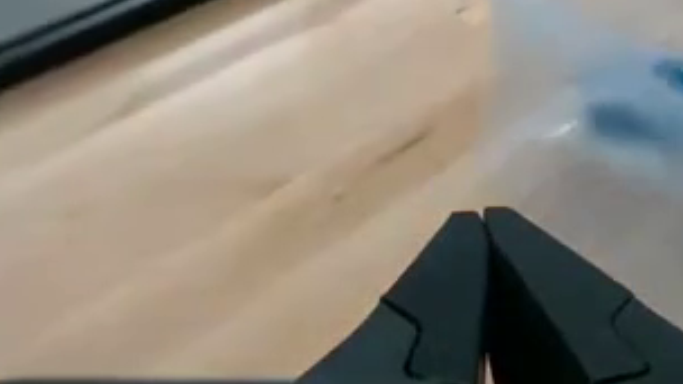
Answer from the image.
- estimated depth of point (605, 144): 0.40 metres.
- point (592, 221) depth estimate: 0.37 metres.
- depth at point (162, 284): 0.35 metres.
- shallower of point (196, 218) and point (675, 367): Point (675, 367).
